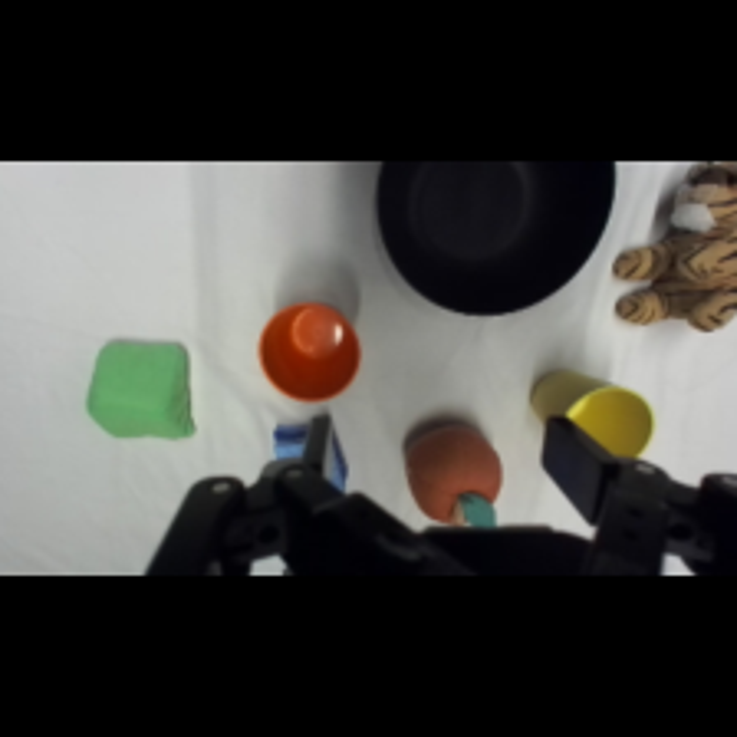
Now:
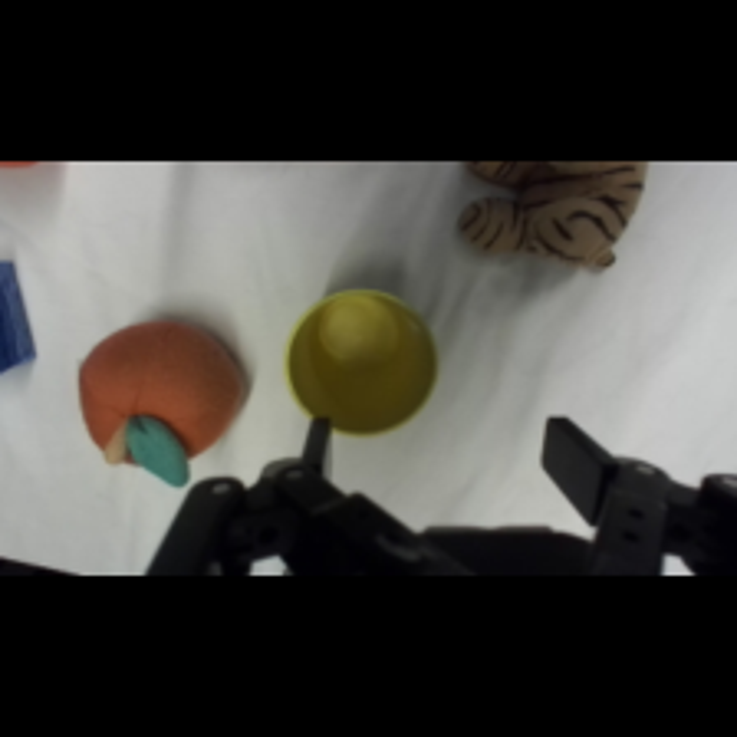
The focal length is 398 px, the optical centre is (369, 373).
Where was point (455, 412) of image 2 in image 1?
hidden
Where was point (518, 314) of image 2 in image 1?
[669, 355]
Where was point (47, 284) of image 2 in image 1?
[352, 422]
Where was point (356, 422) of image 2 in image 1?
hidden
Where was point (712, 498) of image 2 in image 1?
on the gripper
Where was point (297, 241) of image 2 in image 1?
[508, 352]
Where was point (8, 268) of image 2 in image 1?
[329, 419]
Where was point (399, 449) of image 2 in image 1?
hidden
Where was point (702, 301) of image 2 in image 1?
out of view
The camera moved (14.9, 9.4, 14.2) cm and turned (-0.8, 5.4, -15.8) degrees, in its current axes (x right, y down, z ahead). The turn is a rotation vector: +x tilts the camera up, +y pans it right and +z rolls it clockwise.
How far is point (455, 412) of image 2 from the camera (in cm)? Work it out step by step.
Same point in image 1: hidden, so can't triangulate
Depth ~ 30.0 cm
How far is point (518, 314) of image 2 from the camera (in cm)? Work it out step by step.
Same point in image 1: (669, 355)
Lens distortion: small
Without the rotation = (669, 355) rotated by (0.8, -5.4, 15.8) degrees = (609, 423)
Disparity in y = 423 - 314 = 109 px
Pixels from centre = 423 - 373 = 50 px
Depth = (focal length * move down - pixels from centre * move ahead) / disparity = (398 * 9.4 - 50 * 14.2) / 109 = (3741.2 - 710) / 109 = 3031.2 / 109 = 27.8 cm
